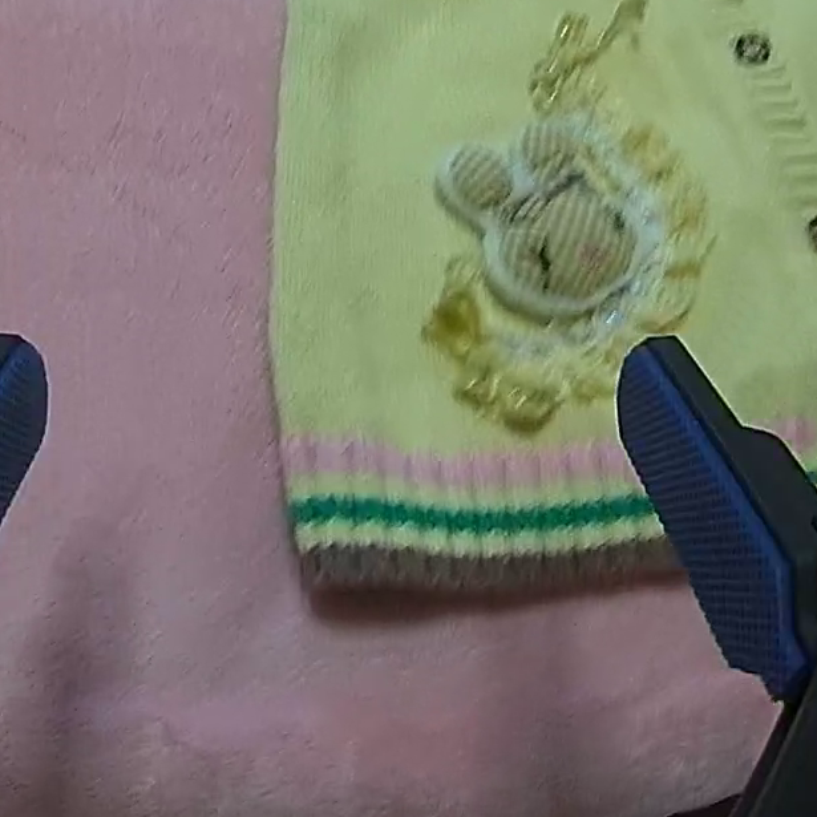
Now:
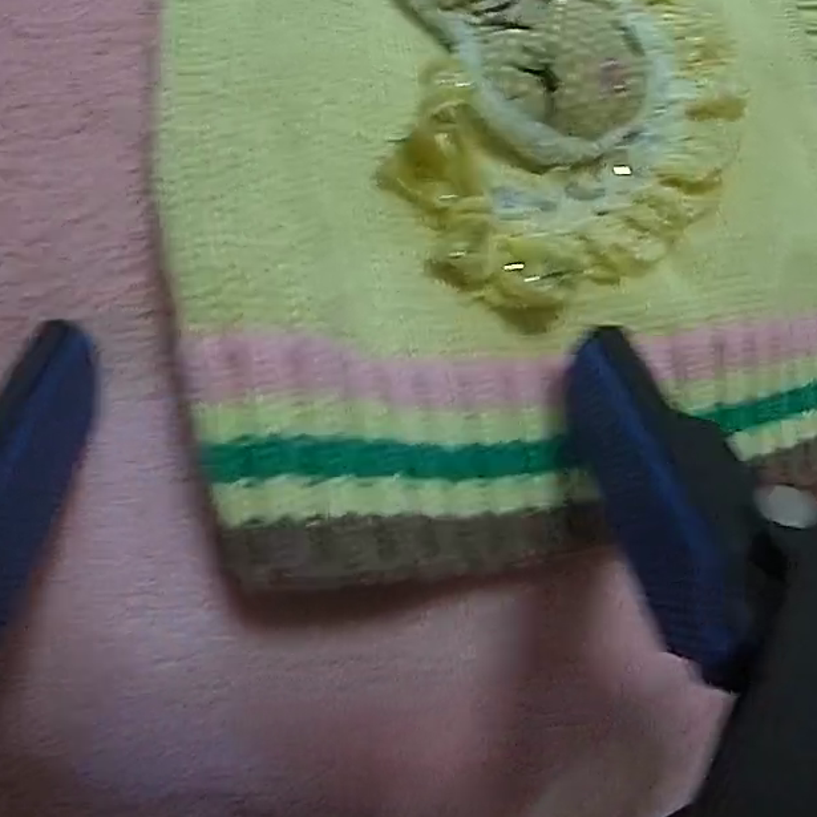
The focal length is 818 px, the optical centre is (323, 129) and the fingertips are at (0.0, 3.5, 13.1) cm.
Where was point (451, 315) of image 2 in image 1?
[466, 425]
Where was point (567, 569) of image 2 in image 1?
[549, 601]
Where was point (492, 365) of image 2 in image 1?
[492, 458]
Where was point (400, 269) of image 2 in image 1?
[433, 394]
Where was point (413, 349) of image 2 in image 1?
[437, 448]
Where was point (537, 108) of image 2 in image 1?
[536, 280]
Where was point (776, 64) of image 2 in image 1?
[758, 218]
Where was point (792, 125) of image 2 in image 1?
[767, 269]
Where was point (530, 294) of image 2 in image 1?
[520, 411]
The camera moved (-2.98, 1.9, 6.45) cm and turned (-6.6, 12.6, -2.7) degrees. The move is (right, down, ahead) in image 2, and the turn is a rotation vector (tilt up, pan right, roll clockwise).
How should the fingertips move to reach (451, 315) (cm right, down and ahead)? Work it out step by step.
Same point in image 1: (466, 425)
Lens distortion: noticeable, but triangulation still works here
Without the rotation = (466, 425) rotated by (6.6, -12.6, 2.7) degrees = (272, 321)
Disparity in x = 272 − 451 = -179 px
Pixels from centre = 272 − 323 = -51 px
Depth = (focal length × move right − pixels from centre × move ahead) ÷ disparity = (818 × (-2.98) − (-51) × 6.45) ÷ (-179) = (-2437.64 − (-328.95)) ÷ (-179) = -2108.69 ÷ (-179) = 11.8 cm
Right of the camera = (x − centre x) × depth ÷ focal length = (451 − 323) × 11.8 ÷ 818 = 1.8 cm
Down from the camera = (y − centre y) × depth ÷ focal length = (315 − 129) × 11.8 ÷ 818 = 2.7 cm
From the fingertips = (right, down, depth) − fingertips = (1.8, 2.7, 11.8) − (0.0, 3.5, 13.1) = (1.8, -0.8, -1.3) cm
Between the fingers? maybe
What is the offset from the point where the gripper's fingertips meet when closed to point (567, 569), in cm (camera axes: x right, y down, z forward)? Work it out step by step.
Same point in image 1: (549, 601)
Lens distortion: noticeable, but triangulation still works here
Without the rotation = (549, 601) rotated by (6.6, -12.6, 2.7) degrees = (338, 475)
Disparity in x = 338 − 567 = -229 px
Pixels from centre = 338 − 323 = 15 px
Depth = (focal length × move right − pixels from centre × move ahead) ÷ disparity = (818 × (-2.98) − 15 × 6.45) ÷ (-229) = (-2437.64 − 96.75) ÷ (-229) = -2534.39 ÷ (-229) = 11.1 cm
Right of the camera ≈ 3.8 cm
Down from the camera ≈ 6.9 cm
From the fingertips = (right, down, depth) − fingertips = (3.8, 6.9, 11.1) − (0.0, 3.5, 13.1) = (3.8, 3.4, -2.0) cm
Between the fingers? no
